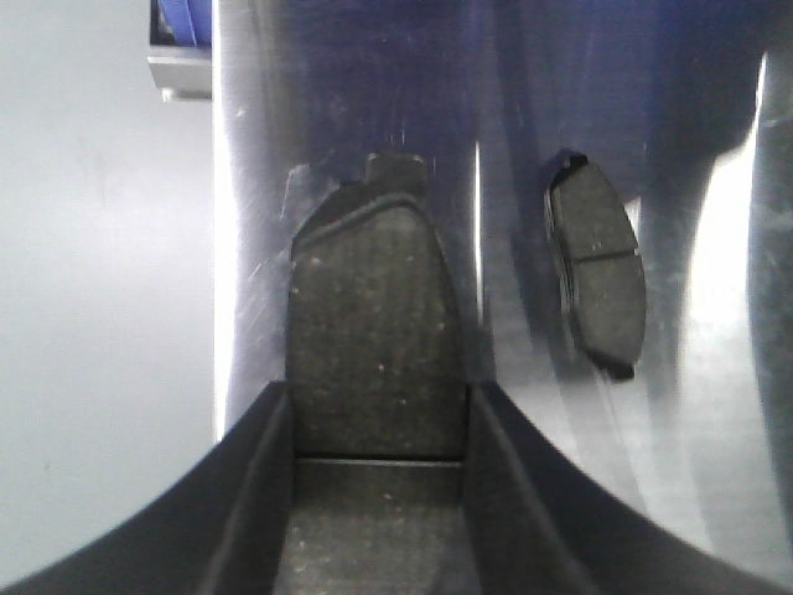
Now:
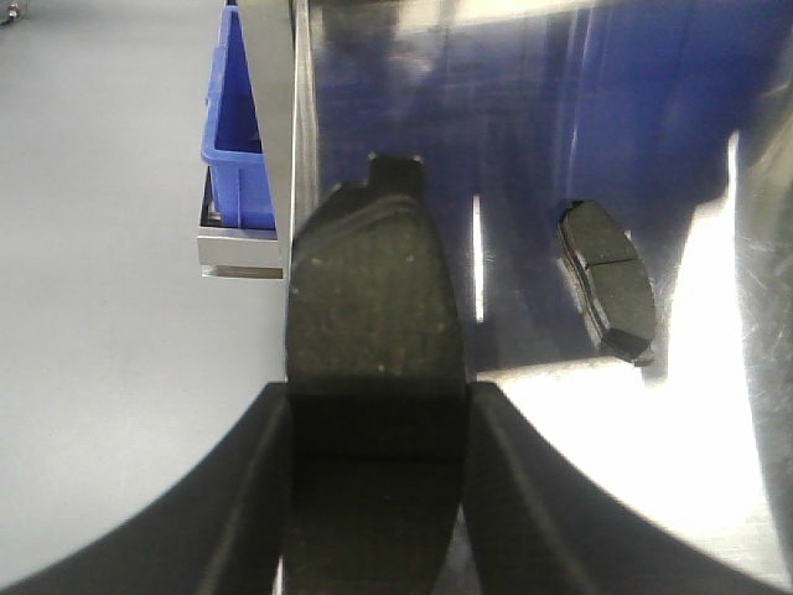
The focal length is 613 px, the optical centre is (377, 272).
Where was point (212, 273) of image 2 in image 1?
[173, 96]
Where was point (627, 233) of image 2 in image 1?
[629, 210]
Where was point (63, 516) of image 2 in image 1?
[64, 331]
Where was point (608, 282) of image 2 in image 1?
[597, 284]
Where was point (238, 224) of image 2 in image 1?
[193, 40]
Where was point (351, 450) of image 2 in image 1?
moved
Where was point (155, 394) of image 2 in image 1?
[136, 212]
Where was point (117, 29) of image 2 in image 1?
out of view
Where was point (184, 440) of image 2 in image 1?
[171, 259]
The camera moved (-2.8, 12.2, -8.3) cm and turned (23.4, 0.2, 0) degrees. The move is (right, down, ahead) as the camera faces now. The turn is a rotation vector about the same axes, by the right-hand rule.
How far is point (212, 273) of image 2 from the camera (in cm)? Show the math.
In image 1: (173, 96)
Lens distortion: small
Corrected for the turn = (173, 96) rotated by (-23.4, -0.2, 0) degrees = (177, 351)
Shift in y = 351 − 273 = 78 px
Pixels from centre = 351 − 272 = 79 px
Depth = (focal length × move down − pixels from centre × move ahead) / shift = (613 × 12.2 − 79 × (-8.3)) / 78 = (7478.6 − (-655.7)) / 78 = 8134.3 / 78 = 104.3 cm
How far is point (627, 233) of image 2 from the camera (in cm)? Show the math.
In image 1: (629, 210)
Lens distortion: small
Corrected for the turn = (629, 210) rotated by (-23.4, -0.2, 0) degrees = (637, 467)
Shift in y = 467 − 233 = 234 px
Pixels from centre = 467 − 272 = 195 px
Depth = (focal length × move down − pixels from centre × move ahead) / shift = (613 × 12.2 − 195 × (-8.3)) / 234 = (7478.6 − (-1618.5)) / 234 = 9097.1 / 234 = 38.9 cm
